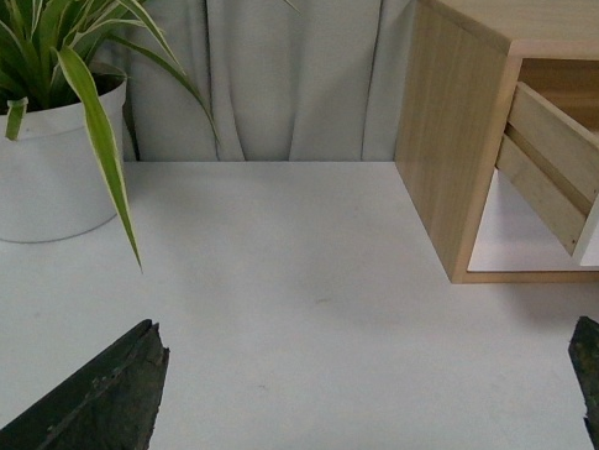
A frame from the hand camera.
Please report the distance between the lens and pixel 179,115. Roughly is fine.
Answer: 60 cm.
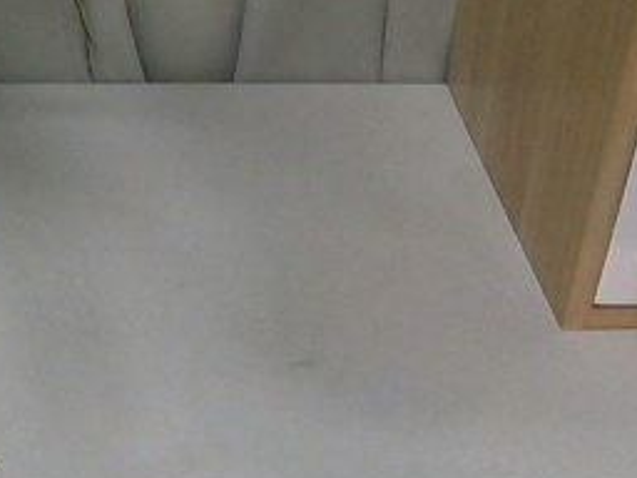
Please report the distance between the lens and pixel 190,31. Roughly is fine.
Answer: 62 cm.
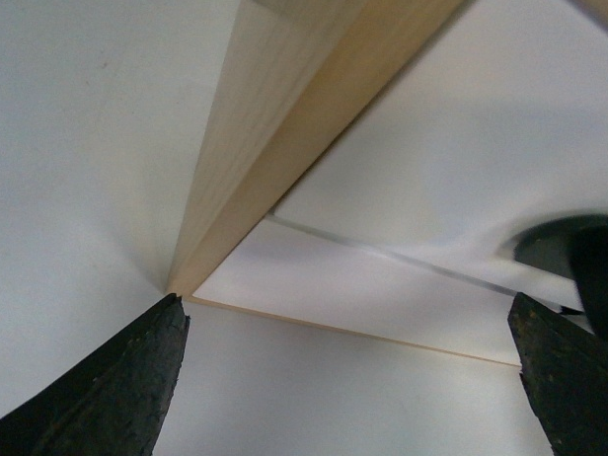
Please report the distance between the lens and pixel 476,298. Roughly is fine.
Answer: 15 cm.
